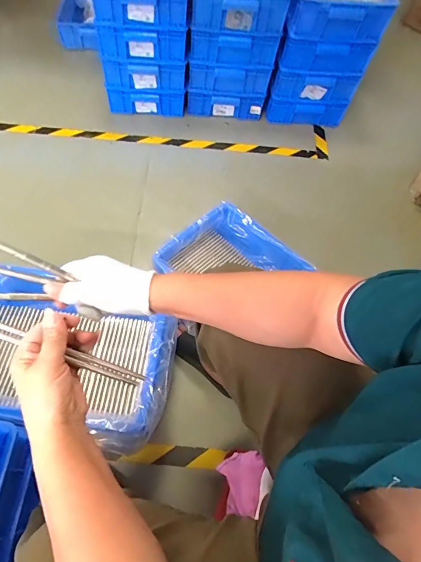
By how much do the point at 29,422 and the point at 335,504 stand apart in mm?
262

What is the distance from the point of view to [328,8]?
1.013 meters

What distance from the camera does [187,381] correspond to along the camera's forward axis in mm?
870

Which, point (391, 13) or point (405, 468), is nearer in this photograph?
point (405, 468)

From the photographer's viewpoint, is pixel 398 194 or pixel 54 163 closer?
pixel 54 163

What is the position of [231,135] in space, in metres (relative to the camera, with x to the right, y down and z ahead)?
(0.078, -0.554, 1.310)

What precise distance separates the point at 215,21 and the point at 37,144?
697mm

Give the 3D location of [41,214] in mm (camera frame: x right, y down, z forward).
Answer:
(-470, -184, 920)

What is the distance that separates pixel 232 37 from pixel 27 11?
4.469ft

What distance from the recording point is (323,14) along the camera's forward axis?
101.5 centimetres

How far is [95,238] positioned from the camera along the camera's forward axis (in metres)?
0.980

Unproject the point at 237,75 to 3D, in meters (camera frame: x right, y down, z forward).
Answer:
(0.088, -0.701, 1.183)

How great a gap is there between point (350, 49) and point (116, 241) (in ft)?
3.104

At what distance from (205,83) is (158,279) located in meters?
1.078

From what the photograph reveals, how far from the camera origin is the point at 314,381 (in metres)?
0.441

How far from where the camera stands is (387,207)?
1371 mm

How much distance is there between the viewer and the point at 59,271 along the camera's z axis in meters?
0.380

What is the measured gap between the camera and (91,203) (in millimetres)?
959

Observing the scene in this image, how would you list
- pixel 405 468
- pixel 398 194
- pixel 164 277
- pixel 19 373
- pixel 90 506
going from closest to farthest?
pixel 405 468 < pixel 90 506 < pixel 19 373 < pixel 164 277 < pixel 398 194

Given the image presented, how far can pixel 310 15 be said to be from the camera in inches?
39.76

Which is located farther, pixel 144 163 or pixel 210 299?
pixel 144 163

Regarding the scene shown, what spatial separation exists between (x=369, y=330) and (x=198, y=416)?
0.617 m

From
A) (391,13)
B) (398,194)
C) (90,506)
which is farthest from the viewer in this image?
(398,194)
